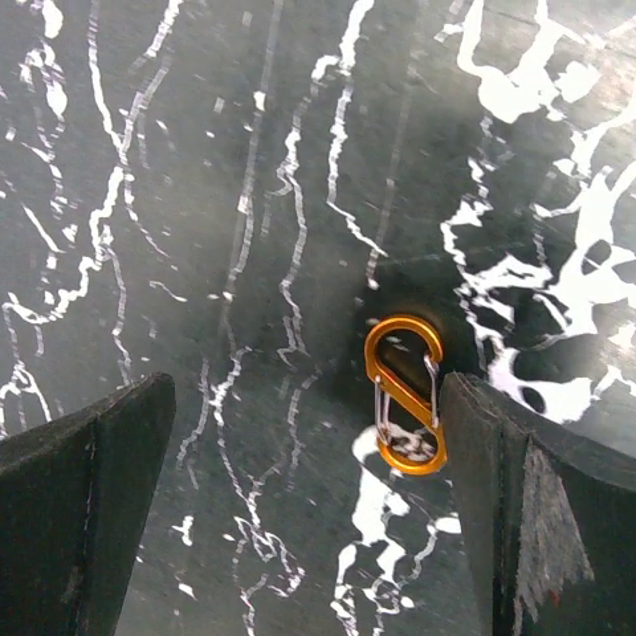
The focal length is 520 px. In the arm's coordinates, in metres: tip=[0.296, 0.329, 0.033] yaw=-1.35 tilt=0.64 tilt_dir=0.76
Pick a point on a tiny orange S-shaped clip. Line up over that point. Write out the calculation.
Tiny orange S-shaped clip: pixel (391, 384)
Spot straight below the gripper: (325, 361)
Gap right in the image ~ 0.022 m
Gap up in the image ~ -0.004 m
Image right, in the arm's axes = (cos(yaw), sin(yaw)) = (cos(-1.35), sin(-1.35)) = (0.219, -0.976)
Image up, in the arm's axes = (-sin(yaw), cos(yaw)) = (0.976, 0.219)
Move = gap right * image right + gap up * image up = 0.022 * (0.219, -0.976) + (-0.004) * (0.976, 0.219) = (0.001, -0.022) m
Target = tip + move = (0.296, 0.329) + (0.001, -0.022) = (0.297, 0.307) m
Length of the move = sqrt(0.001**2 + (-0.022)**2) = 0.022 m
Lined up before the move (within 0.02 m)? 0.022 >= 0.02, so no
